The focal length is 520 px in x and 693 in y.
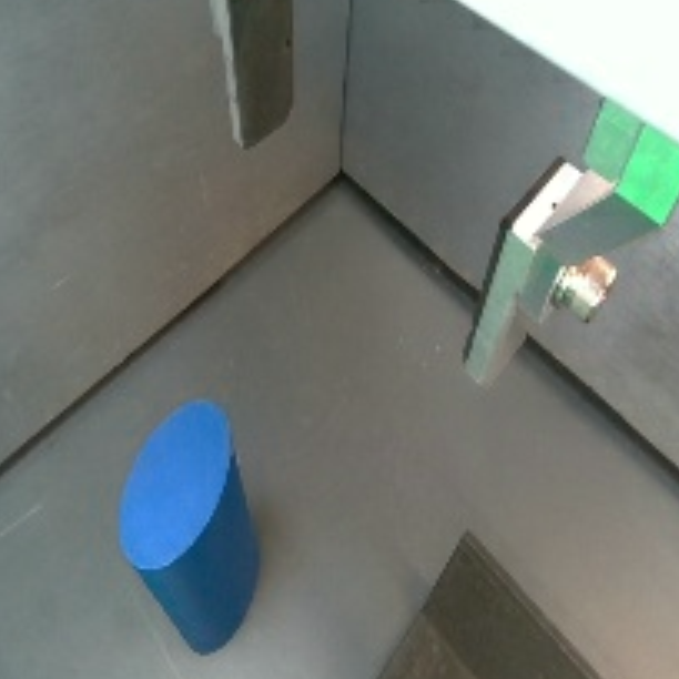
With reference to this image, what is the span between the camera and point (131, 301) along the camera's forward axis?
329 mm

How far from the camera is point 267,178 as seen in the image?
0.377m

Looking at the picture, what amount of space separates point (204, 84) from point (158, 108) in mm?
35

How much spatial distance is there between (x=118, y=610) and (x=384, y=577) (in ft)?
0.456

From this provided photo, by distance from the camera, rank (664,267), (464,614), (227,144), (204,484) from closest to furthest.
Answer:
(204,484) → (464,614) → (664,267) → (227,144)

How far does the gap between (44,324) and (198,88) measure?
149 mm

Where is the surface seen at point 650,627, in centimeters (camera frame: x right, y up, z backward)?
(15.9, -11.0, -26.8)

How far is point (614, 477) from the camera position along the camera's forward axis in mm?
305

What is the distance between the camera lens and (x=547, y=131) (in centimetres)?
32.9

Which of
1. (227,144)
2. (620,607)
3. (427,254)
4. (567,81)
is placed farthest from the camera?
(427,254)

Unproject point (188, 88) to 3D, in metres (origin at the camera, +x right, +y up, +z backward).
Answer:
(-0.100, 0.125, -0.339)

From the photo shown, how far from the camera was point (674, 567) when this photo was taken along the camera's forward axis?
28.2 centimetres

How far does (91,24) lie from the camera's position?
0.306 meters

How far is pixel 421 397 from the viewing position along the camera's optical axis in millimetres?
328

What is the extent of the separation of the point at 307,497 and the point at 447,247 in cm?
16.4

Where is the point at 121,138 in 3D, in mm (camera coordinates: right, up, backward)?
(-136, 94, -319)

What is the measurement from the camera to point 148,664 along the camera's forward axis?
257mm

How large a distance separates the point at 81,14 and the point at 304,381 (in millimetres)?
213

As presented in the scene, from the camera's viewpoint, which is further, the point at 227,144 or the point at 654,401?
the point at 227,144

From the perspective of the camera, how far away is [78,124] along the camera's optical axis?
1.003 ft

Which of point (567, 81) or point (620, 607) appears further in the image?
point (567, 81)

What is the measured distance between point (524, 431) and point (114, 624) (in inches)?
9.55
